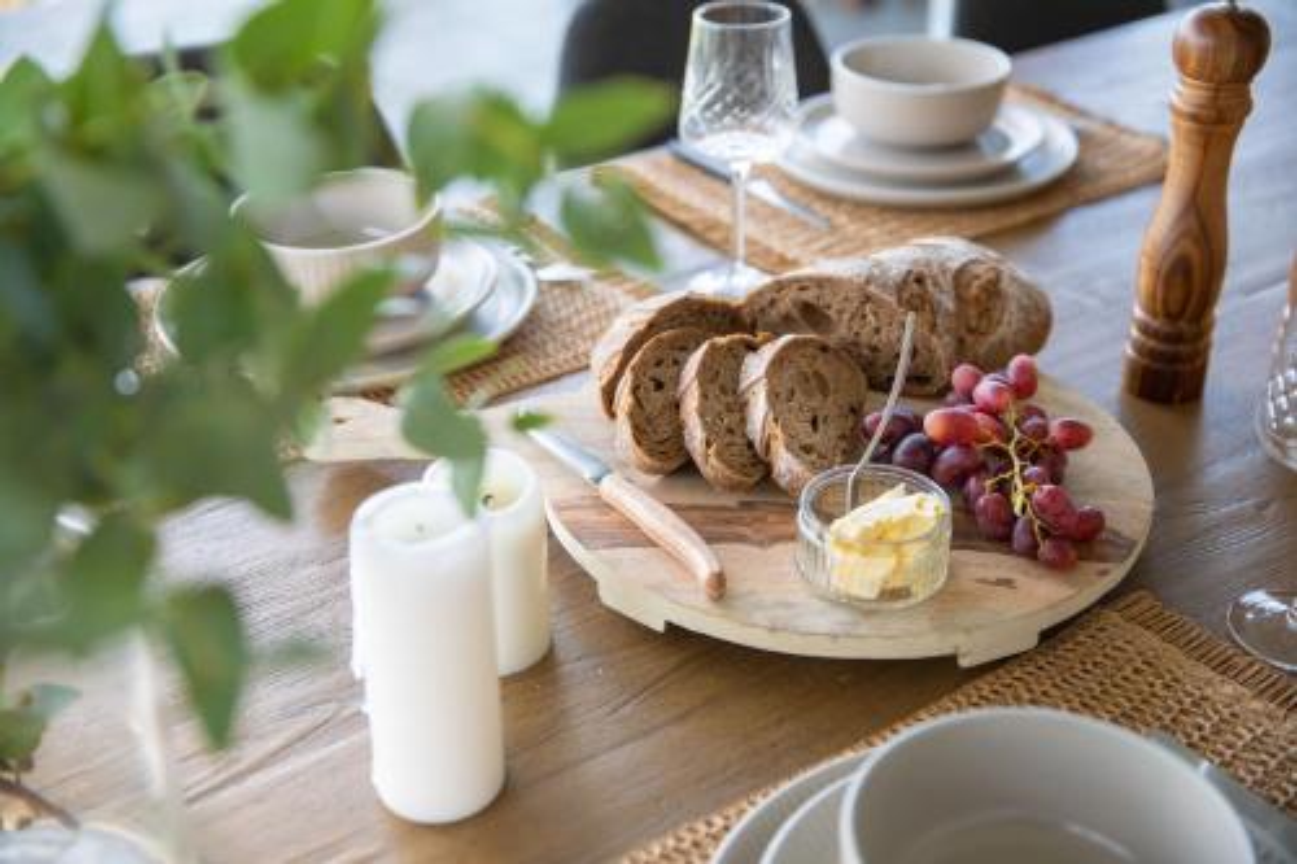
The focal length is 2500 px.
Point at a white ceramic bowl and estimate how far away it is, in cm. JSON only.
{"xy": [348, 229], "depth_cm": 174.3}
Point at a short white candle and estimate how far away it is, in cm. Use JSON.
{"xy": [426, 652], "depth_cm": 125.8}
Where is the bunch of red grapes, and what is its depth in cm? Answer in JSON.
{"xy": [999, 460], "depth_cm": 148.3}
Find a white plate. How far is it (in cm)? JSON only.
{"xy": [940, 193], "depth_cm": 193.9}
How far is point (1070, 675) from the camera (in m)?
1.39
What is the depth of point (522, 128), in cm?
93.1
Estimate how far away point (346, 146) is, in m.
0.94
